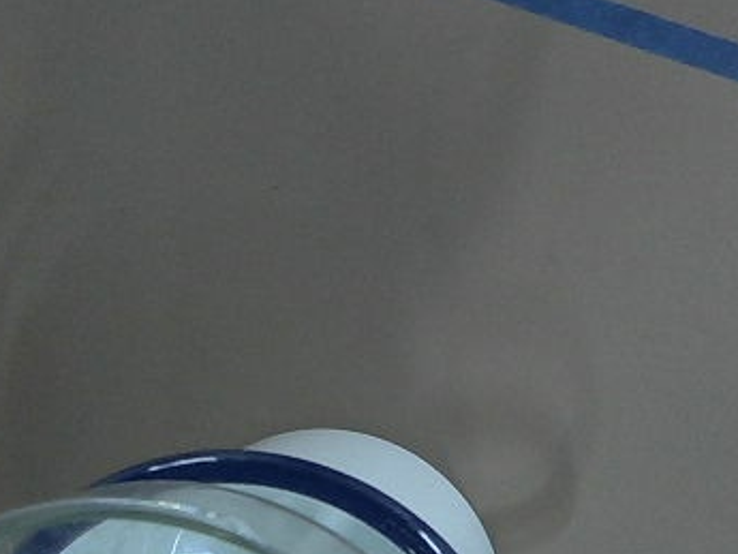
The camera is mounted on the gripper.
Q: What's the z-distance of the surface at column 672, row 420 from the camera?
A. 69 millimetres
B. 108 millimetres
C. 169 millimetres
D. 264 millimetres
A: D
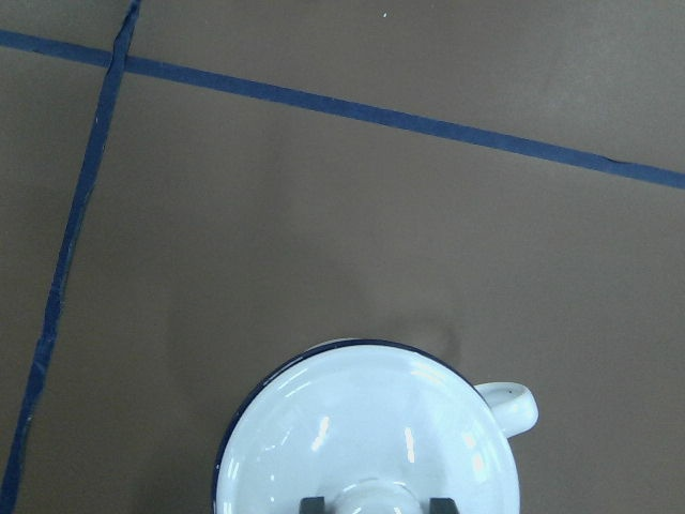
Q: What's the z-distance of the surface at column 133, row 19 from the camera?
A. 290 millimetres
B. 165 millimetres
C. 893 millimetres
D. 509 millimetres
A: A
